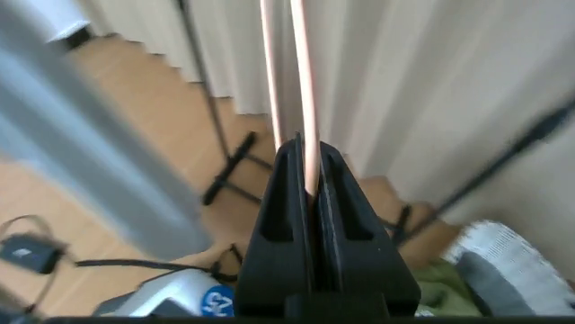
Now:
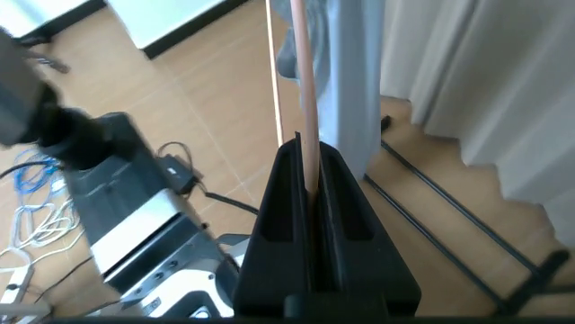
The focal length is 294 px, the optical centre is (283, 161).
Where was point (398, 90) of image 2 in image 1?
[252, 107]
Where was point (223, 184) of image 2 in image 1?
[97, 245]
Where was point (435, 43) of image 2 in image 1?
[266, 61]
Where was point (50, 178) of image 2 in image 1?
out of view
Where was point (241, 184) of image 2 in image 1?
[120, 240]
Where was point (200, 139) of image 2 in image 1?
[56, 203]
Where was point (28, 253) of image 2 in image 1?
out of view
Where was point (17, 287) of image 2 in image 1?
out of view
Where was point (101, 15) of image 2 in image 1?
out of view
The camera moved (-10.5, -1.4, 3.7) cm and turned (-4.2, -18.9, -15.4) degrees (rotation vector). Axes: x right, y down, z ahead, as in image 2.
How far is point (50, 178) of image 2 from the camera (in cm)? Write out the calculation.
Match in image 1: out of view, so can't triangulate
Depth: about 147.1 cm
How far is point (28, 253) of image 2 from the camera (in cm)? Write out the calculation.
Match in image 1: out of view, so can't triangulate
Depth: about 131.8 cm
